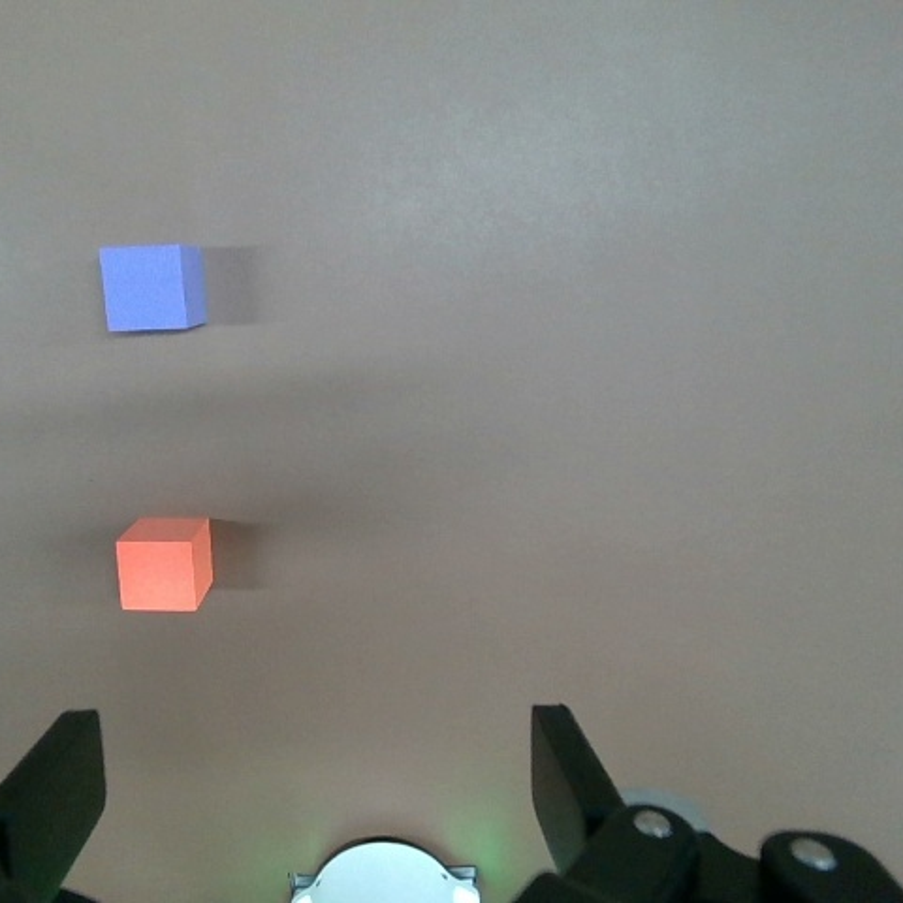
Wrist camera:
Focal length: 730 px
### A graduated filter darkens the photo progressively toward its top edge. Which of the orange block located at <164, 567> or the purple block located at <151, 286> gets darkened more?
the purple block

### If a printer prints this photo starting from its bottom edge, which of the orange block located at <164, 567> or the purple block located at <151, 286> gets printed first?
the orange block

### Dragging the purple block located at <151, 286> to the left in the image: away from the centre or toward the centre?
away from the centre

